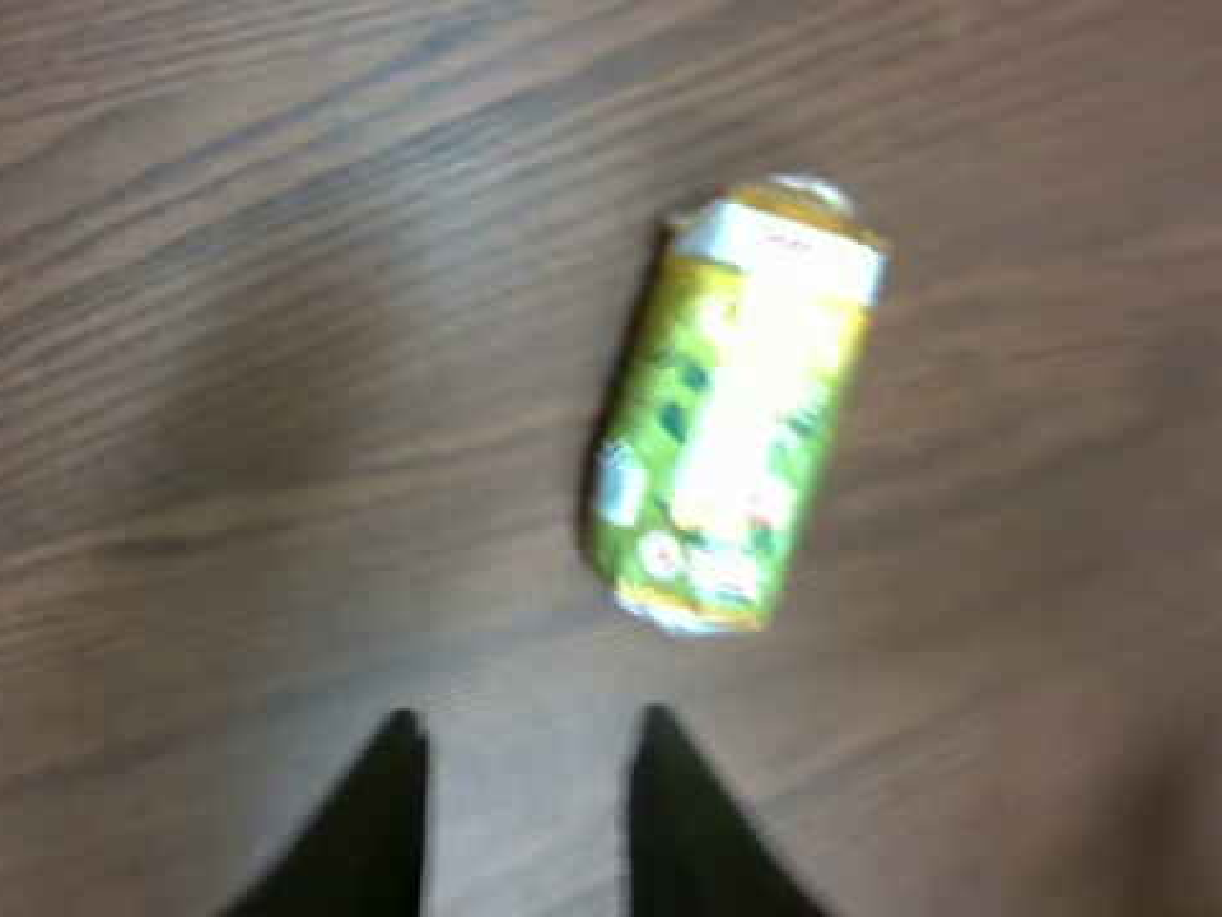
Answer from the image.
The green packet measures 7.0 cm across.
The object referred to as the green packet is roughly 14.6 cm long.
